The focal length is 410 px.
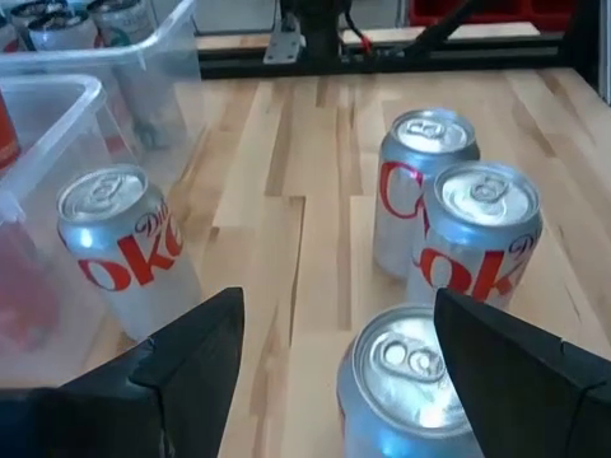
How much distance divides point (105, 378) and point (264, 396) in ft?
0.734

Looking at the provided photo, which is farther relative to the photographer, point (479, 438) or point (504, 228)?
point (504, 228)

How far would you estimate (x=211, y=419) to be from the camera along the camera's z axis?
0.080 meters

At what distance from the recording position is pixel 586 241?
0.347m

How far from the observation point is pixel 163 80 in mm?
386

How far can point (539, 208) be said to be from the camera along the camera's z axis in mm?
207

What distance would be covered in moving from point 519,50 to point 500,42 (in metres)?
0.033

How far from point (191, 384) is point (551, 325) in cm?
29.9

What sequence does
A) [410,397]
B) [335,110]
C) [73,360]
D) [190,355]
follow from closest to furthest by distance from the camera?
[190,355] < [410,397] < [73,360] < [335,110]

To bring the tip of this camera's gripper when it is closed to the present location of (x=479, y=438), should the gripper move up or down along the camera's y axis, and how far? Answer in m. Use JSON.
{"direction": "down", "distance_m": 0.024}

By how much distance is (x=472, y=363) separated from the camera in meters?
0.087

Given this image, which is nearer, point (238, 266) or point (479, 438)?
point (479, 438)

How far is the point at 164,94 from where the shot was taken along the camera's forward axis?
0.396m

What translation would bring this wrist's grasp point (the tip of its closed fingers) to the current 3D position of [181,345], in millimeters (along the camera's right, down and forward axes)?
(-31, 0, -38)

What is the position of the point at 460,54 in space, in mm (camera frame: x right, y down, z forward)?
(224, -253, 597)

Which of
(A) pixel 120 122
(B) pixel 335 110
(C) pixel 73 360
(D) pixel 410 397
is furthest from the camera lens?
(B) pixel 335 110

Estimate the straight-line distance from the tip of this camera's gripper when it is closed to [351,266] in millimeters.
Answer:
235

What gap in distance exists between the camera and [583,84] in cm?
54.8

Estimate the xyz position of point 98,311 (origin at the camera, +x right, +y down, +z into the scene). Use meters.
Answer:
(-0.163, 0.065, 0.322)

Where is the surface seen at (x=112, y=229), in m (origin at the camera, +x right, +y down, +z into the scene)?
(-0.107, 0.000, 0.227)

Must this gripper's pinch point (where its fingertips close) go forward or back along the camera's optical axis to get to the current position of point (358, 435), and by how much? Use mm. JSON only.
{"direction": "forward", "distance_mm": 40}

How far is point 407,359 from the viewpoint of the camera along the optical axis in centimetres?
15.3

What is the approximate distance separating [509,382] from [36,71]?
0.395 meters

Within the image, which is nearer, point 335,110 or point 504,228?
point 504,228

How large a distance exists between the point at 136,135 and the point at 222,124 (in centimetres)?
16.2

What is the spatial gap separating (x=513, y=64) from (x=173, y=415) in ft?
2.203

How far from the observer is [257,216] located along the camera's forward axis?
0.394 metres
